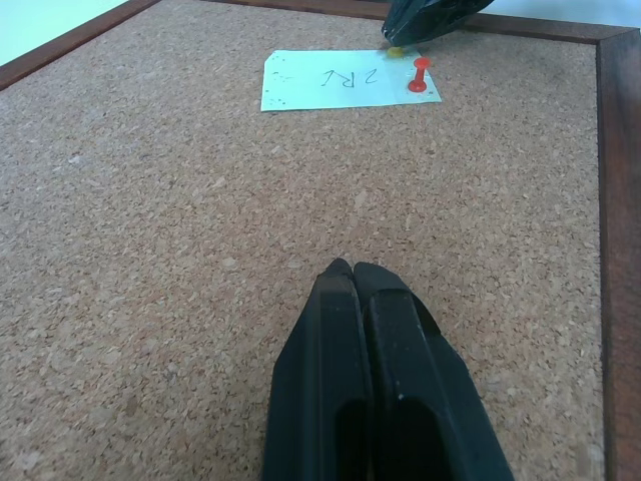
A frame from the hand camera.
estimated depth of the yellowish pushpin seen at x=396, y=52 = 19 cm
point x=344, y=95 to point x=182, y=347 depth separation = 7 cm
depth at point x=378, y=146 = 15 cm
